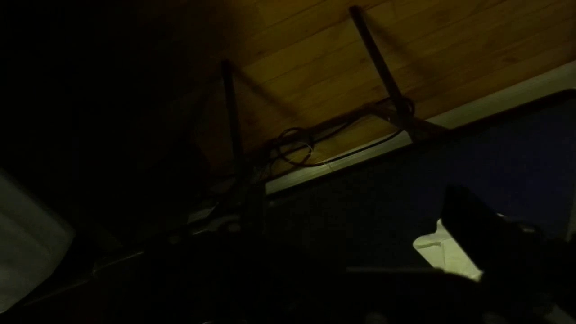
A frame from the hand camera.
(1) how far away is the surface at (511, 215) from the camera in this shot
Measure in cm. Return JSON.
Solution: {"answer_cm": 33.1}
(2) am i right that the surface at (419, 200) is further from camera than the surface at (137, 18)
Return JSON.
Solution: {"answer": false}
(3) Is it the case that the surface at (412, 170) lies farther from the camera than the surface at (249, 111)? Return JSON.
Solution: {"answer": false}
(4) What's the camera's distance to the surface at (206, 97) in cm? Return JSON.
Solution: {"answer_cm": 93.0}
